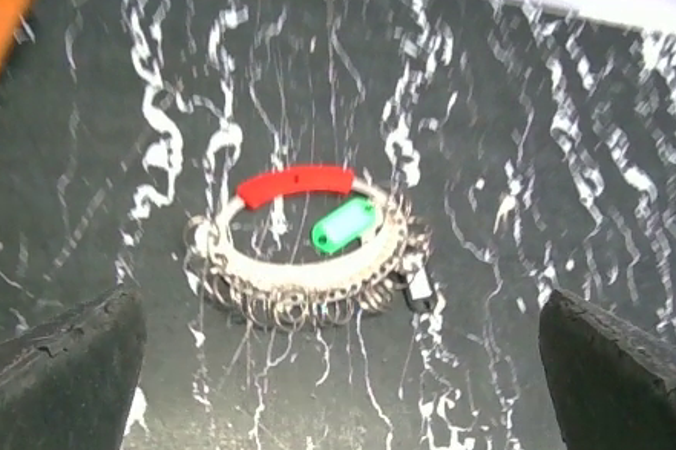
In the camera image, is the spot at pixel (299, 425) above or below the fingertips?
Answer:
Below.
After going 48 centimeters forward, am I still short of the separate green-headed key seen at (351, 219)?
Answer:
No.
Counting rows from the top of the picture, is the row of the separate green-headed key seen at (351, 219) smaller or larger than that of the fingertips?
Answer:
Smaller.
